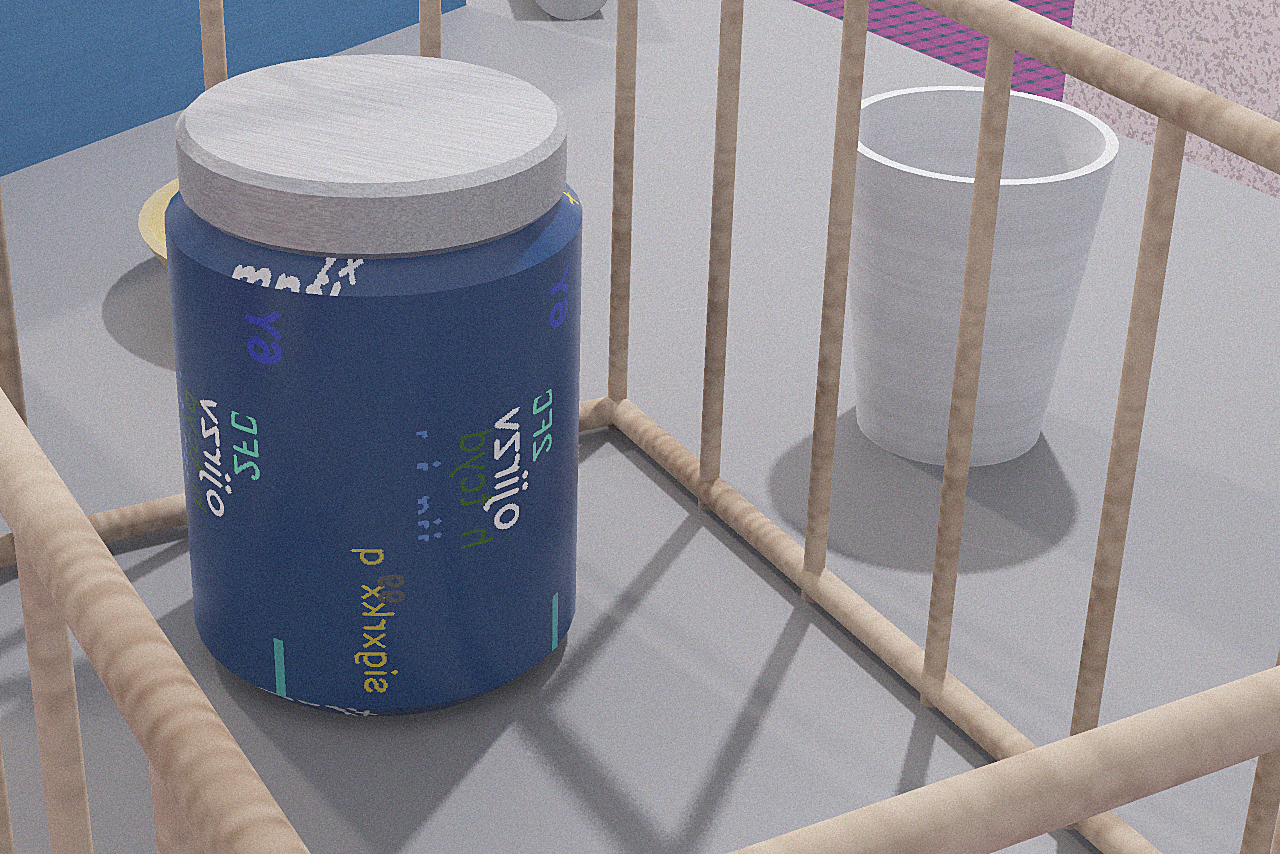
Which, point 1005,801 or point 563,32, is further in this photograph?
point 563,32

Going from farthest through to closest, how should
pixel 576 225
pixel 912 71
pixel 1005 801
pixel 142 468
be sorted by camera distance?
1. pixel 912 71
2. pixel 142 468
3. pixel 576 225
4. pixel 1005 801

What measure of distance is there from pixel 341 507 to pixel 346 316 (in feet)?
0.133

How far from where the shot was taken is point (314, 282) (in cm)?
41.0

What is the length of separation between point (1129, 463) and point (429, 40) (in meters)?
0.192

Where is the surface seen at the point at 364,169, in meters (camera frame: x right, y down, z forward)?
(-0.050, -0.047, 0.410)

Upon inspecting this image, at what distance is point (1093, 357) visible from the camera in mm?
618

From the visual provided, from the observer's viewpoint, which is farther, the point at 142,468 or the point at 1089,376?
the point at 1089,376

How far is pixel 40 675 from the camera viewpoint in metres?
0.251

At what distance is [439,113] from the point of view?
17.22 inches

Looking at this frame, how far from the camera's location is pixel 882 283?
542mm

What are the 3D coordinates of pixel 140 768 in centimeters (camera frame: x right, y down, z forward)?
(-9.8, 6.7, 44.2)

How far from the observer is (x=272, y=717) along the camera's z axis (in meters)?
0.459

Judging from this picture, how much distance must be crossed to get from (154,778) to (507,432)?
0.229 meters

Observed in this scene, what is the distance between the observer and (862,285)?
1.805ft

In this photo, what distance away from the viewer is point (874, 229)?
0.537 m

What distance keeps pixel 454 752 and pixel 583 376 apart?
17.0cm

